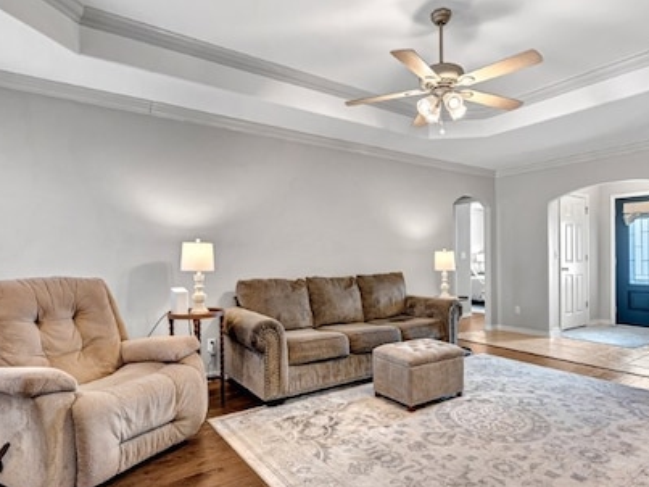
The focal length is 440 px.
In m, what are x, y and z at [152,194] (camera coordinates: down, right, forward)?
(-0.41, -1.47, 4.00)

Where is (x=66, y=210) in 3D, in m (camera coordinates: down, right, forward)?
(-0.24, -1.98, 3.64)

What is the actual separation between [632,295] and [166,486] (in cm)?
720

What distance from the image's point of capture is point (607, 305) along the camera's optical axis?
6.87 m

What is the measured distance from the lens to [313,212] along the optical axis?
4.90m

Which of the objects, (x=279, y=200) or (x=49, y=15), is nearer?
(x=49, y=15)

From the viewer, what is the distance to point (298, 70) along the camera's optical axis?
3.76 m

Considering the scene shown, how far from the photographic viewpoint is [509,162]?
6.05 metres

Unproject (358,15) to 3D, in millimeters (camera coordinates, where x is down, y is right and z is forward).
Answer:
(-1462, 233, 2900)

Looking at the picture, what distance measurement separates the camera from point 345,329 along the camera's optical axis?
404cm

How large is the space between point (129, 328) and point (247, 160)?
1.89 metres

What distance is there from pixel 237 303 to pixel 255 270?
0.41 m

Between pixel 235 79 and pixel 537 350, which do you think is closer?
pixel 235 79

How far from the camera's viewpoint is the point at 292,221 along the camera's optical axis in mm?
4750

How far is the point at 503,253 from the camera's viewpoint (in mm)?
6557

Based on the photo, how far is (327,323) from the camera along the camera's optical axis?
4.40 m

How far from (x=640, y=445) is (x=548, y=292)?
12.2ft

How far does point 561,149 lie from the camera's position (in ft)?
17.2

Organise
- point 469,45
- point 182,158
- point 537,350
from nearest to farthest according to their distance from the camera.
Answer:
point 469,45 < point 182,158 < point 537,350

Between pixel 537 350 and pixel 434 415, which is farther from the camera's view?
pixel 537 350

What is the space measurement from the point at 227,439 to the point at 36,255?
2036mm

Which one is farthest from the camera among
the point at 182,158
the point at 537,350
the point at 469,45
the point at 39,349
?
the point at 537,350

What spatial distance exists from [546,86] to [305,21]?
2.34 meters
